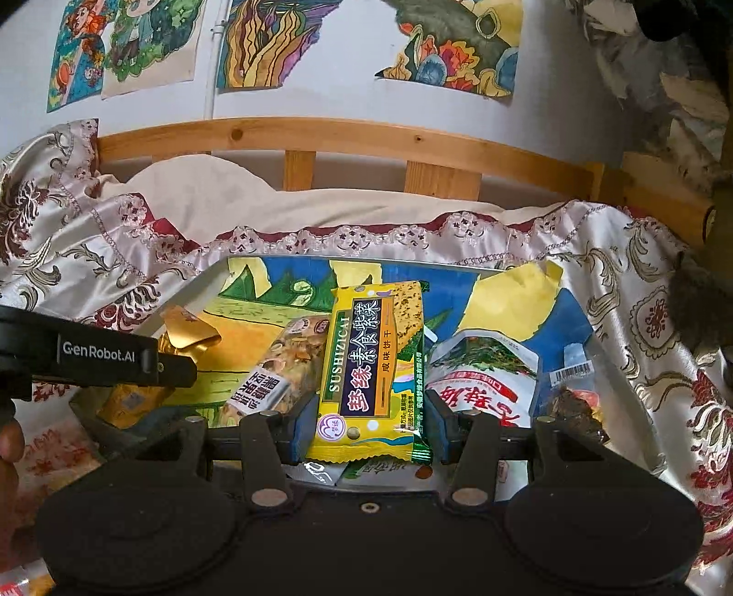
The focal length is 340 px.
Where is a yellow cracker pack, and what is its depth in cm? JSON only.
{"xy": [370, 408], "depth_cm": 13.7}
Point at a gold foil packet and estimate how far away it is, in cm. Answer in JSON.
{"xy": [189, 336], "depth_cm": 18.5}
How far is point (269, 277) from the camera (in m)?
0.35
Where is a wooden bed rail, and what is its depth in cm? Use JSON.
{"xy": [446, 166], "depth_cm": 47.8}
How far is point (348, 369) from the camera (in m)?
0.15
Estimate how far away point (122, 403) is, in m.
0.16
